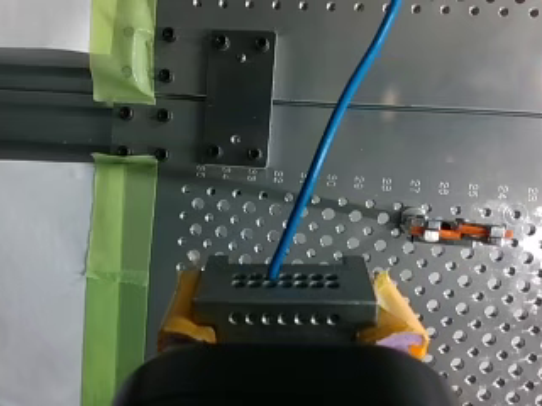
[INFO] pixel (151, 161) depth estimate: 39.4cm
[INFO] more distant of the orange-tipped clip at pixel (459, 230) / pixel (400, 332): The orange-tipped clip at pixel (459, 230)
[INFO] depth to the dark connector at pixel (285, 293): 11.7cm
